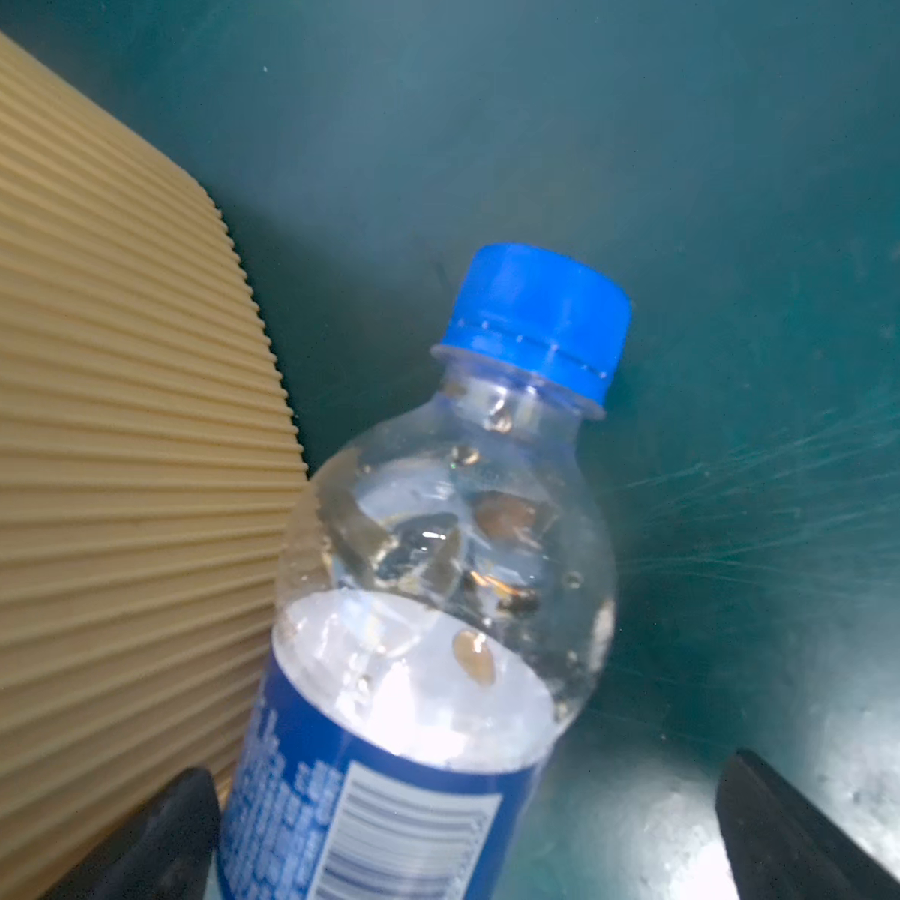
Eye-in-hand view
Q: My fingers vs the bottle: how far apart, left to right?
A: left 0.7 centimeters
